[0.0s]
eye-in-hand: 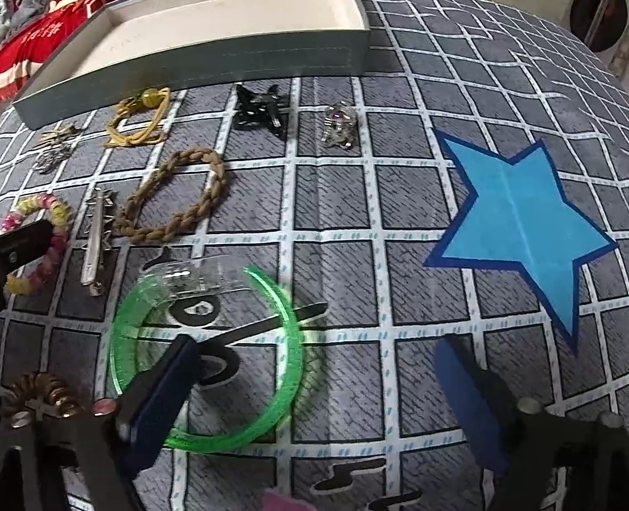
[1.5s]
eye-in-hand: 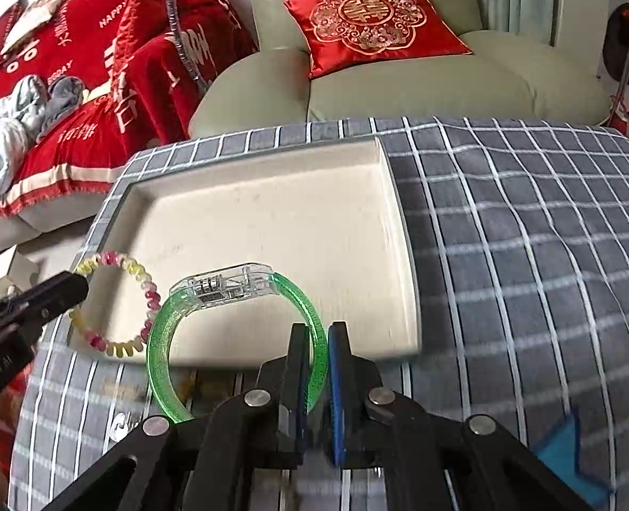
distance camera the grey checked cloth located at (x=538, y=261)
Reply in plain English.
It's 22.6 centimetres away.
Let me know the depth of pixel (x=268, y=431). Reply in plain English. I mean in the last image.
Depth: 7.1 centimetres.
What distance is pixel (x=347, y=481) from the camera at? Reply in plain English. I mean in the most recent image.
Close to 16.9 centimetres.
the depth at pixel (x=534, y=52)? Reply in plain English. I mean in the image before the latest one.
The depth is 24.1 centimetres.
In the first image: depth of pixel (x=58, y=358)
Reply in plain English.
The depth is 11.3 centimetres.
